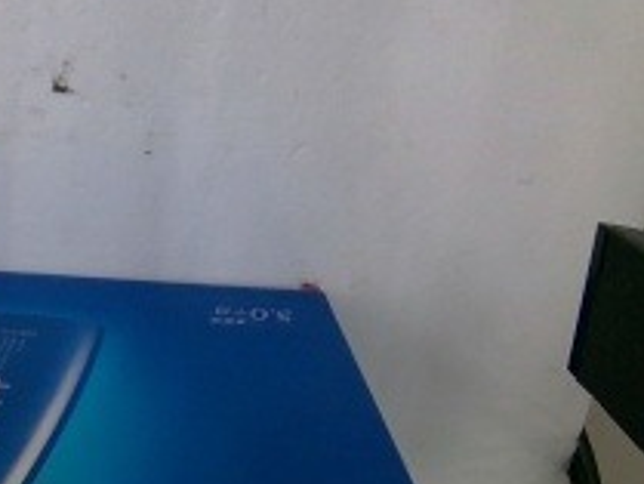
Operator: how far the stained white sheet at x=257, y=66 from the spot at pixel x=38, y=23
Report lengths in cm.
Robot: Looks like 8.6 centimetres.
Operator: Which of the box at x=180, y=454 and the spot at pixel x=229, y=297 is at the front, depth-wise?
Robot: That would be the box at x=180, y=454.
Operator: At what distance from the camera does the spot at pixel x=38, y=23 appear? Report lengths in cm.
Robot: Maybe 24.0 centimetres.
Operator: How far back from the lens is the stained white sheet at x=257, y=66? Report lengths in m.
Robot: Somewhere near 0.263 metres.
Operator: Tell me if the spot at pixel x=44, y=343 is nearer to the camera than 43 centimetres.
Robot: Yes
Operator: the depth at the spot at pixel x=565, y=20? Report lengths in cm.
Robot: Maybe 28.3 centimetres.
